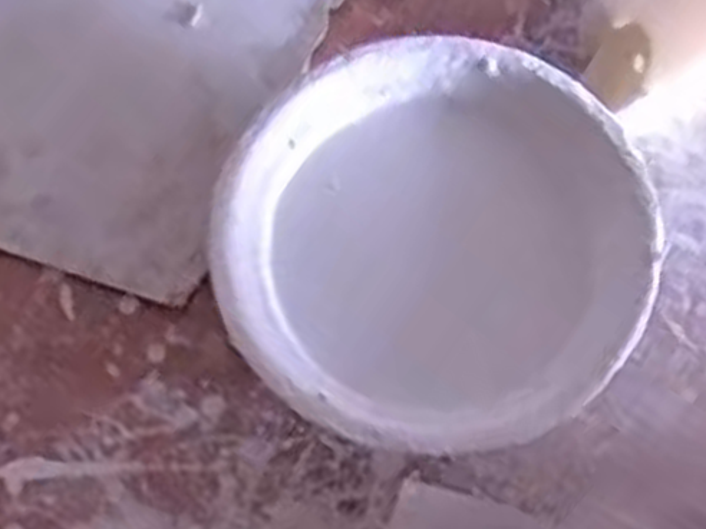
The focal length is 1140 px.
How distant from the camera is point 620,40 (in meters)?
0.49

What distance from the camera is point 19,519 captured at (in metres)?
0.48

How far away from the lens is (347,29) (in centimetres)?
55.0

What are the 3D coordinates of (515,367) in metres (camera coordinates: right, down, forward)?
(0.065, 0.041, 0.454)

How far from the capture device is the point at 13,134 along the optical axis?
533 millimetres

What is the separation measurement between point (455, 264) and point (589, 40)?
142 mm

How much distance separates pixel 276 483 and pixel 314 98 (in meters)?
0.16

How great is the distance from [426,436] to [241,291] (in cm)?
9.3

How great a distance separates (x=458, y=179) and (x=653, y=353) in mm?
113

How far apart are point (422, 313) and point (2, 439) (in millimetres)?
183

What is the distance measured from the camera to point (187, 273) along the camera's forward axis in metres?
0.51

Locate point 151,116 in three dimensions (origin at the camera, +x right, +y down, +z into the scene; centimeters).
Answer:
(-9.1, -6.8, 53.0)

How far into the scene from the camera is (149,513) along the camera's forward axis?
47.8 centimetres

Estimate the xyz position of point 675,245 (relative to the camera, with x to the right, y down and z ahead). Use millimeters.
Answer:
(145, -8, 504)

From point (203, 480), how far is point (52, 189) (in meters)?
0.15

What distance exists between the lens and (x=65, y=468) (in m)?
0.48

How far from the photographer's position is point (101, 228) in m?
0.52

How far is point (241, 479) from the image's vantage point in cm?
48.1
